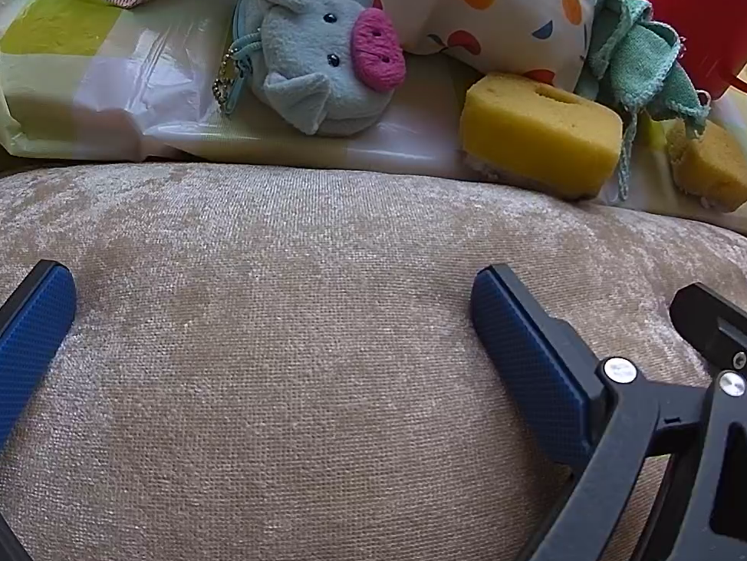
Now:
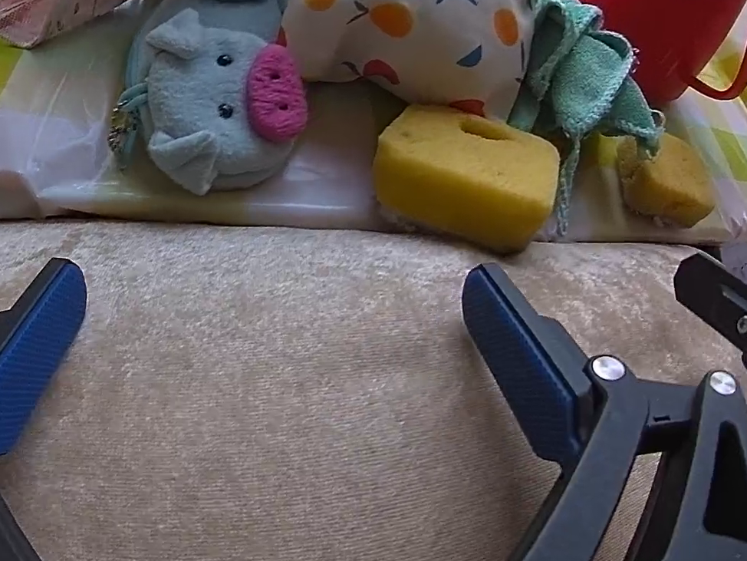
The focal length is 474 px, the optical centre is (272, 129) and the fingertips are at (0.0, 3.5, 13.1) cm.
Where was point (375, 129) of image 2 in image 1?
[458, 92]
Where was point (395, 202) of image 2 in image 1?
[481, 150]
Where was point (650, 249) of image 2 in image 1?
[698, 223]
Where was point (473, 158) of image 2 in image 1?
[549, 112]
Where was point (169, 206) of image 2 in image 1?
[274, 147]
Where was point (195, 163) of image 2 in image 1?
[309, 101]
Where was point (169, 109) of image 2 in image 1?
[284, 53]
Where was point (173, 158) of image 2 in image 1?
[287, 96]
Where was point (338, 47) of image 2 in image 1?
[428, 17]
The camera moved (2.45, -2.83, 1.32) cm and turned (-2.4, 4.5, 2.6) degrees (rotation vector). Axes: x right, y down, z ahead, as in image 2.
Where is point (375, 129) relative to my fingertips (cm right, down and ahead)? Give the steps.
In image 1: (458, 92)
Lens distortion: small
Corrected for the turn = (458, 92) rotated by (2.4, -4.5, -2.6) degrees = (415, 66)
Parallax in y = 66 - 129 = -63 px
Pixels from centre = 66 - 129 = -63 px
Depth = (focal length · move down - pixels from centre · move ahead) / parallax = (474 · (-2.83) - (-63) · 1.32) / (-63) = (-1341.42 - (-83.16)) / (-63) = -1258.26 / (-63) = 20.0 cm
Right of the camera = (x - centre x) · depth / focal length = (375 - 272) · 20.0 / 474 = 4.3 cm
Down from the camera = (y - centre y) · depth / focal length = (129 - 129) · 20.0 / 474 = 0.0 cm
Offset = (right, down, depth) - fingertips = (4.3, 0.0, 20.0) - (0.0, 3.5, 13.1) = (4.3, -3.5, 6.9) cm
Between the fingers? no
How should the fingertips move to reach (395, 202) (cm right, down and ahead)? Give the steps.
In image 1: (481, 150)
Lens distortion: small
Corrected for the turn = (481, 150) rotated by (2.4, -4.5, -2.6) degrees = (438, 121)
Parallax in y = 121 - 202 = -81 px
Pixels from centre = 121 - 129 = -8 px
Depth = (focal length · move down - pixels from centre · move ahead) / parallax = (474 · (-2.83) - (-8) · 1.32) / (-81) = (-1341.42 - (-10.56)) / (-81) = -1330.86 / (-81) = 16.4 cm
Right of the camera ≈ 4.4 cm
Down from the camera ≈ 2.6 cm
Offset = (right, down, depth) - fingertips = (4.4, 2.6, 16.4) - (0.0, 3.5, 13.1) = (4.4, -0.9, 3.3) cm
Between the fingers? no
